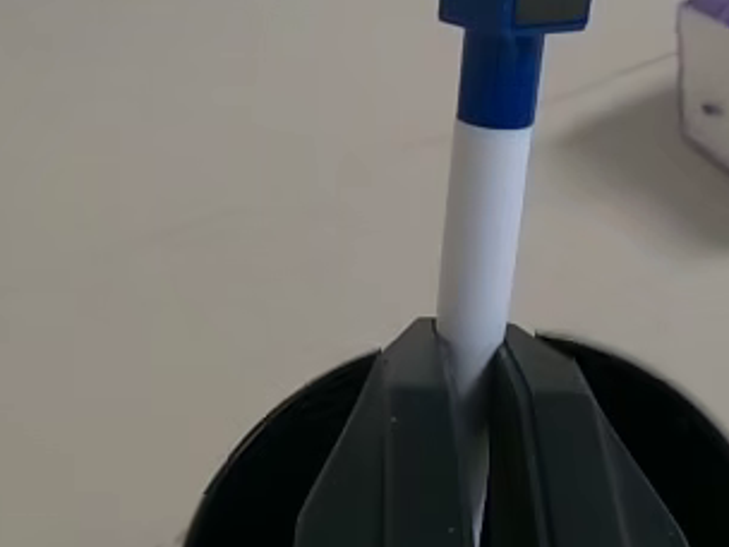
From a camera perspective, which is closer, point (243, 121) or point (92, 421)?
point (92, 421)

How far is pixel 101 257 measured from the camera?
1.358ft

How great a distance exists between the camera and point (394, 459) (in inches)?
3.78

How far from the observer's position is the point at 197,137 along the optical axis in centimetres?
47.5

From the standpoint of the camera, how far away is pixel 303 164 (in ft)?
1.421

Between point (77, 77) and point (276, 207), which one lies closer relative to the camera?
point (276, 207)

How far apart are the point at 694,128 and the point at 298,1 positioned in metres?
0.283

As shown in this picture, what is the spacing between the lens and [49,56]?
23.44 inches

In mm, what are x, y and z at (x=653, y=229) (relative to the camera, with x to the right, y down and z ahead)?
(107, -16, 345)

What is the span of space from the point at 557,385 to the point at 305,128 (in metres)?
0.361

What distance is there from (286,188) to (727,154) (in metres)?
0.185

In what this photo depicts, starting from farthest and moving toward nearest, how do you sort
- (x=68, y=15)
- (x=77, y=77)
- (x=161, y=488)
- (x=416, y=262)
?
(x=68, y=15), (x=77, y=77), (x=416, y=262), (x=161, y=488)

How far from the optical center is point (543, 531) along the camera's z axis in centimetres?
8.7

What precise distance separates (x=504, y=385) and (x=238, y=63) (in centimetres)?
44.0

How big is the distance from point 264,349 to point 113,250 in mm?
107

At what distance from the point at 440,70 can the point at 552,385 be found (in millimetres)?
378

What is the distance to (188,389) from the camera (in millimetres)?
338

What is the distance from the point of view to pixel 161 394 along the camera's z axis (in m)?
0.339

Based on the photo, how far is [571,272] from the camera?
1.108 ft

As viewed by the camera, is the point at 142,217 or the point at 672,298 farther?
the point at 142,217

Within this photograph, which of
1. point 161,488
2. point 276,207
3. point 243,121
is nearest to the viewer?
point 161,488

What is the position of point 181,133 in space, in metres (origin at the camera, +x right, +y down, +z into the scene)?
(-0.092, -0.070, 0.481)

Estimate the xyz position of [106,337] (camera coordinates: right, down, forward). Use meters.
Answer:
(-0.101, 0.025, 0.371)
